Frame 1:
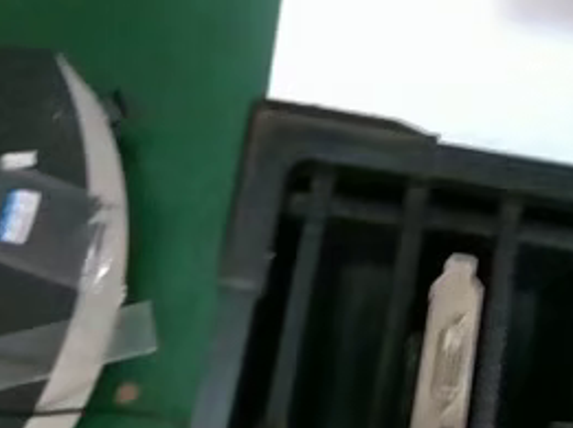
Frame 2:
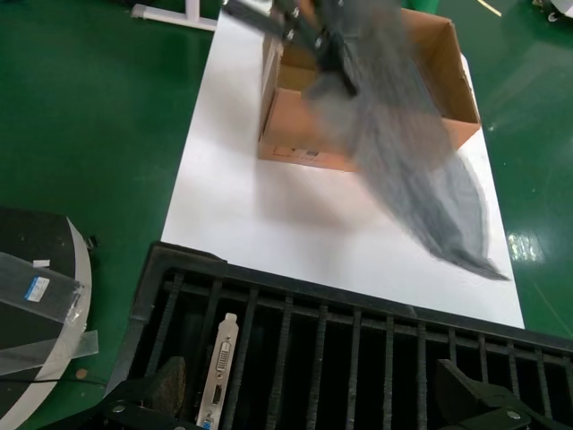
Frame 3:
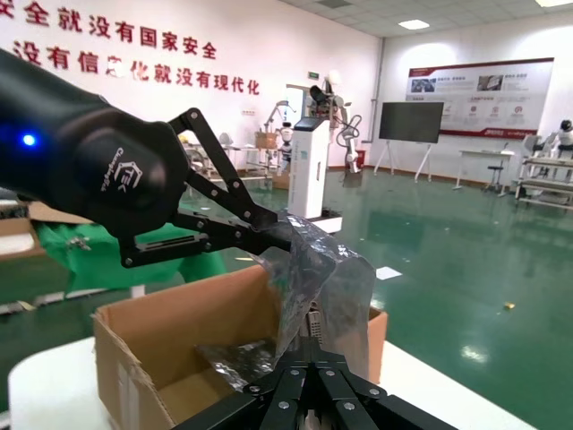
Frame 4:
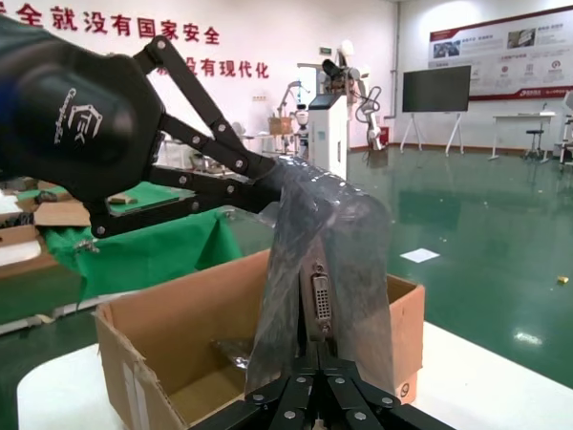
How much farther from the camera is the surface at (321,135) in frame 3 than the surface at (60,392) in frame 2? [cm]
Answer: 226.2
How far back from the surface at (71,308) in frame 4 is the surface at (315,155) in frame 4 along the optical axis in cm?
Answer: 100.5
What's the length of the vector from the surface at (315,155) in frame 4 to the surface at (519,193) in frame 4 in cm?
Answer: 271.8
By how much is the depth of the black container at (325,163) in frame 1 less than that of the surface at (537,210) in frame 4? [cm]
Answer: 335.8
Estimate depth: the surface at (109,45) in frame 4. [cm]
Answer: 546.3
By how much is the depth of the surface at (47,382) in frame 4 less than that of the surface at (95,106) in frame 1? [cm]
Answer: 51.1
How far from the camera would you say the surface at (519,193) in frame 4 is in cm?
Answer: 431.0
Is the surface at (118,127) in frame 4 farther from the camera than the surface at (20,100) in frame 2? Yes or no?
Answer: No.
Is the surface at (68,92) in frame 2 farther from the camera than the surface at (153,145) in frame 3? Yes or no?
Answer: Yes.
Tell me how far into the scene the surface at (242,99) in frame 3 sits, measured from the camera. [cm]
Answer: 640.4
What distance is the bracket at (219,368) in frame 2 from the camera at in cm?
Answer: 34.7
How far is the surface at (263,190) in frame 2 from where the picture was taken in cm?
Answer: 58.0
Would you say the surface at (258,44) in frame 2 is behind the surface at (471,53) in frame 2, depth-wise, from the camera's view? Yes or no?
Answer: No.
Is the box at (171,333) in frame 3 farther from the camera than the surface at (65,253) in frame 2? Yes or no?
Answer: No.
